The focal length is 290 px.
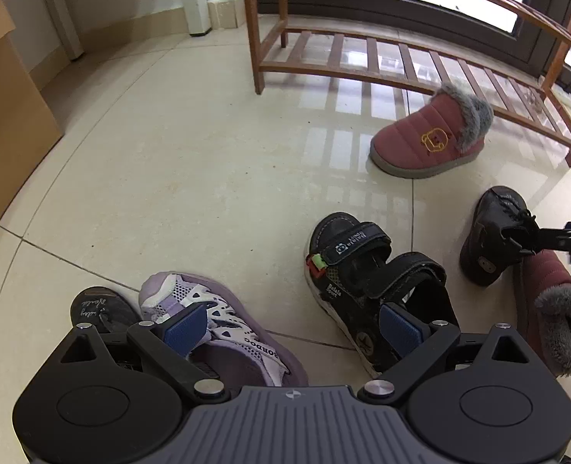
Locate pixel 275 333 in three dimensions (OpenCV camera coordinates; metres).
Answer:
(-0.010, 0.100, 0.274)

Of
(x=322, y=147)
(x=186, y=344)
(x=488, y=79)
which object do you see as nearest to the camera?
(x=186, y=344)

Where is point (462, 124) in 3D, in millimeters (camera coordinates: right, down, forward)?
(225, -140, 304)

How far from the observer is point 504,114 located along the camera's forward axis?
37.0cm

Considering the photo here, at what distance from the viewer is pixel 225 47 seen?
596 millimetres

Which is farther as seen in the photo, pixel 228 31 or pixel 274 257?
pixel 228 31

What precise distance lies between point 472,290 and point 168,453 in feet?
1.114

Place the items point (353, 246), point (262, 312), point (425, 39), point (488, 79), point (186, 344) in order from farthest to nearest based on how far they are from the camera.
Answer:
point (425, 39)
point (488, 79)
point (262, 312)
point (353, 246)
point (186, 344)

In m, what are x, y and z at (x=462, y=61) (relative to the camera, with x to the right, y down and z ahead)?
(0.386, -0.381, 0.468)

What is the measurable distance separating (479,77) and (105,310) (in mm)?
776

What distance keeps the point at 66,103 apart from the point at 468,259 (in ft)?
3.110

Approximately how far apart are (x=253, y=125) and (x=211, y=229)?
19.0cm

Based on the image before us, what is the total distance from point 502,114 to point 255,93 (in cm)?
44.7

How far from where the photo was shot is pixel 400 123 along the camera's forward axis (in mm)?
346

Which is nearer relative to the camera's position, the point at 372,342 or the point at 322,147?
the point at 372,342

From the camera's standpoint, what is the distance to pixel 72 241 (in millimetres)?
339

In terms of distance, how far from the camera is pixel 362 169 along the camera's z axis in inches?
14.65

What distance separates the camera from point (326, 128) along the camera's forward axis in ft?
1.364

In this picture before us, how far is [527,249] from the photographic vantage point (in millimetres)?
228

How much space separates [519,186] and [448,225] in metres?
0.188

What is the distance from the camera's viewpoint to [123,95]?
1.726ft

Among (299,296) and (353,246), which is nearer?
(353,246)

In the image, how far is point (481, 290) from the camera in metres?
0.279
